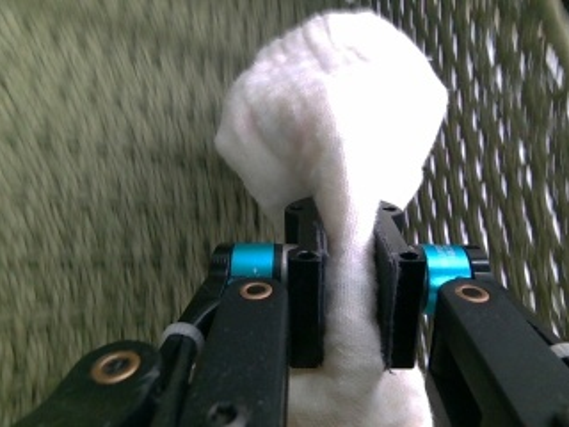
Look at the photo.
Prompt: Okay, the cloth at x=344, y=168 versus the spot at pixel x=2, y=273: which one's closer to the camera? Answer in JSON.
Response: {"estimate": "cloth at x=344, y=168"}

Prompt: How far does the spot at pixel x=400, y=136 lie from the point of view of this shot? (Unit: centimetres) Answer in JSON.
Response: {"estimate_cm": 10.8}

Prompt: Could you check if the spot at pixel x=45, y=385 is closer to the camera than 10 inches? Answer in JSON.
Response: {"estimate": true}

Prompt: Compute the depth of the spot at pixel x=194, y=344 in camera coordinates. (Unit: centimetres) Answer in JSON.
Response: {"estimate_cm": 6.5}

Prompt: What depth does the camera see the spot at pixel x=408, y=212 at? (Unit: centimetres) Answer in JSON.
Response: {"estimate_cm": 21.3}

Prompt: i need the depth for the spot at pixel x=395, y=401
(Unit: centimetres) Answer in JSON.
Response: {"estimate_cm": 8.5}

